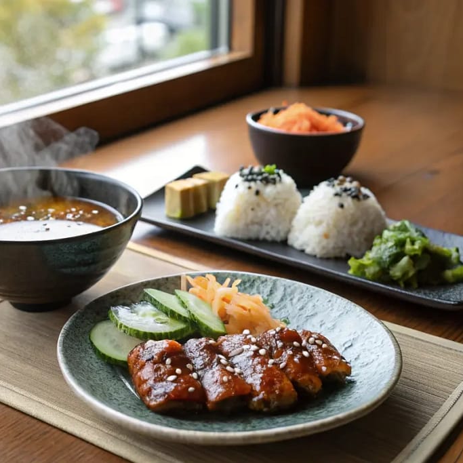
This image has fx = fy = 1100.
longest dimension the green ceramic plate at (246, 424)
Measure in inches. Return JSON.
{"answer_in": 7.7}
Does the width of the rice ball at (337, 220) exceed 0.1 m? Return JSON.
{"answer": false}
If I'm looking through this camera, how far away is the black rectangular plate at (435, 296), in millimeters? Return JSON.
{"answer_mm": 758}
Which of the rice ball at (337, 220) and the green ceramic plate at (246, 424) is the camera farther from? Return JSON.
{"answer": "rice ball"}
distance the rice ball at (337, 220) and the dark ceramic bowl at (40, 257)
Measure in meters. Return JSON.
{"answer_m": 0.256}
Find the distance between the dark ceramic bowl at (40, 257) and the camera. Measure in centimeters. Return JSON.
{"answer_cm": 67.8}
